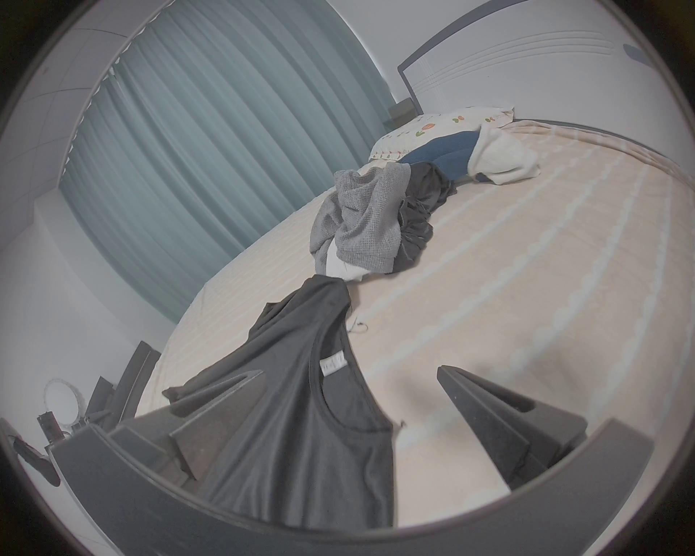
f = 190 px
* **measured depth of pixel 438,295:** 20.7 centimeters.
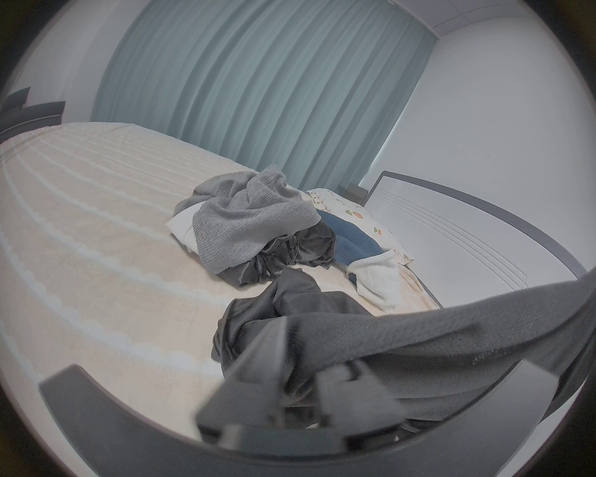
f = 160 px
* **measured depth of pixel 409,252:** 67.1 centimeters.
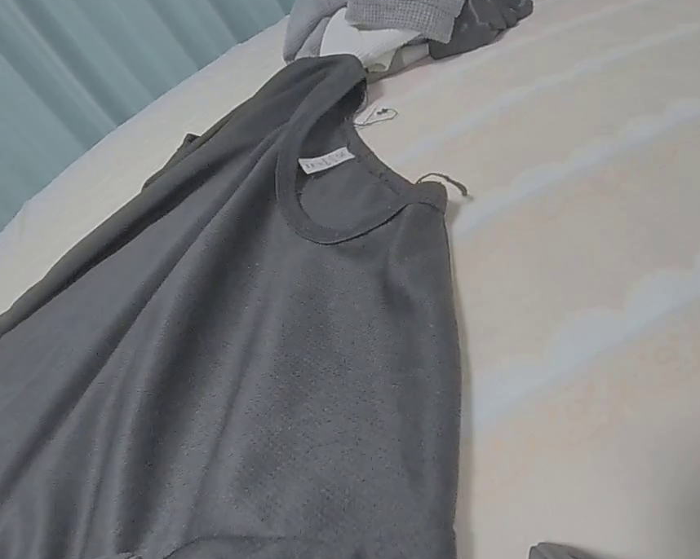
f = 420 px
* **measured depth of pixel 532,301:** 13.1 centimeters.
